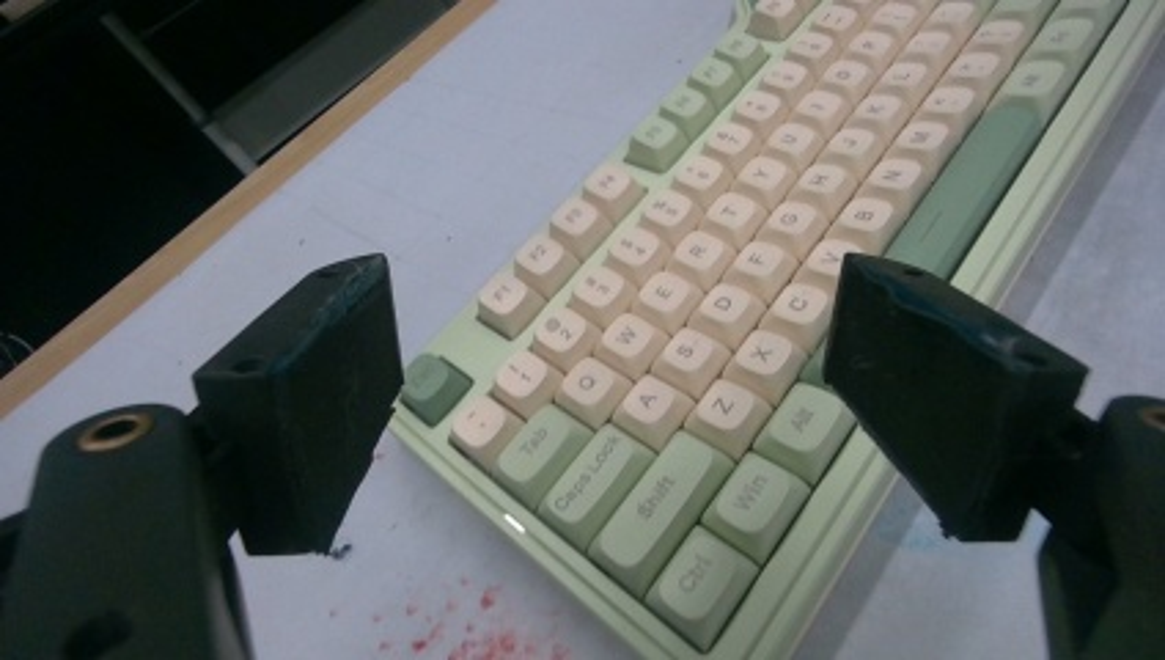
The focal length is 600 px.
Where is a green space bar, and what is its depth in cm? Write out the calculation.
Position in the image: (935, 237)
Edge pixels: (942, 172), (993, 205)
Size in the image = √((993 - 942)² + (205 - 172)²) = 61 px
True size ≈ 1.7 cm
Distance = focal length · true size / size in the image = 600 · 1.7 / 61 = 16.7 cm
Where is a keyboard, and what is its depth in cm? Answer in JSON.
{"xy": [619, 408], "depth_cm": 16.9}
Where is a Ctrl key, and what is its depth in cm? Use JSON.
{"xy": [696, 592], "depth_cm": 13.5}
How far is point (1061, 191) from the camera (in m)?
0.181
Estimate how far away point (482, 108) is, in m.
0.361
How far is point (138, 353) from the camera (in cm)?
32.7
